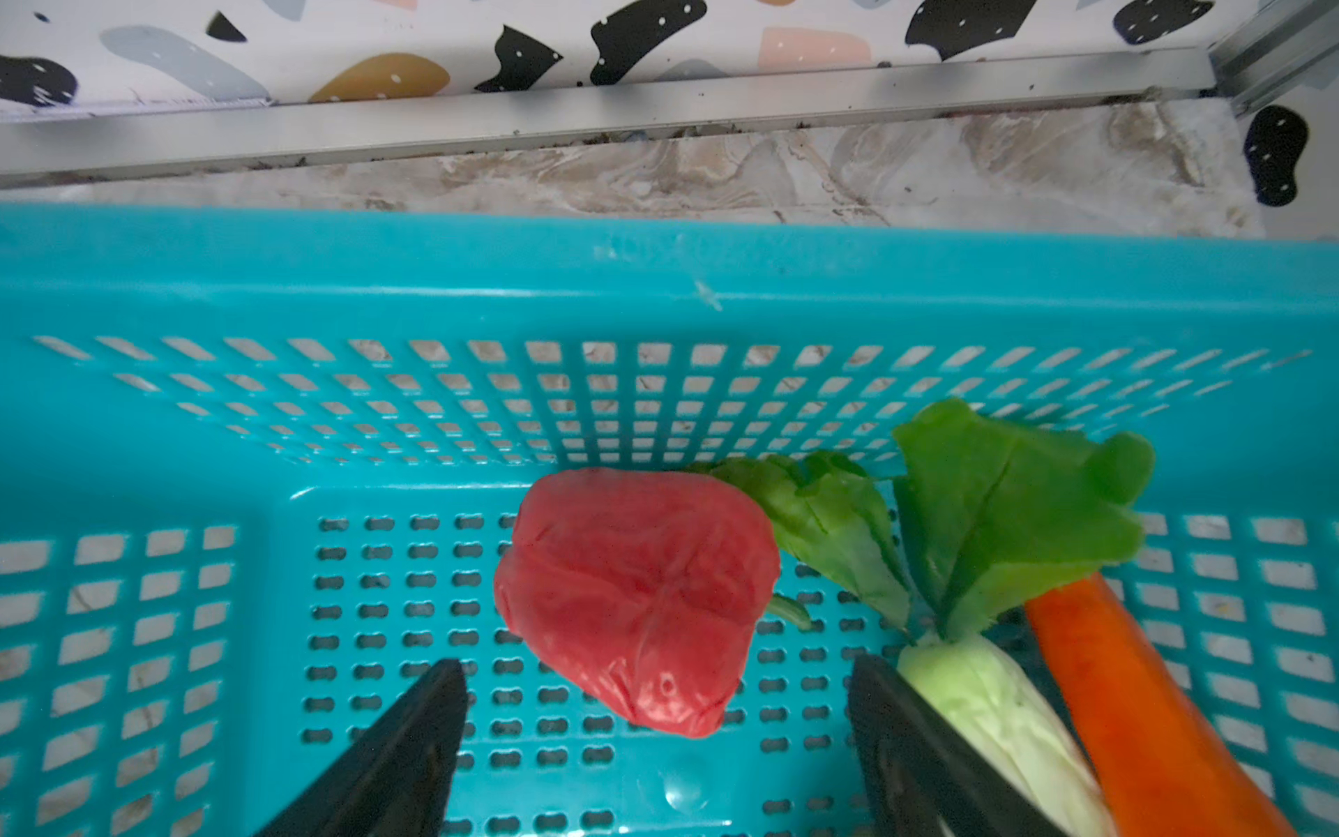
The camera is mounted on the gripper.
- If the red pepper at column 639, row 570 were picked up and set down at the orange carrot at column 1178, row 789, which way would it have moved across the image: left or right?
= right
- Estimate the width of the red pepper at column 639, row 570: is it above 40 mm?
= Yep.
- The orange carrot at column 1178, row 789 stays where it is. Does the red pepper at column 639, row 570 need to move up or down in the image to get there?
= down
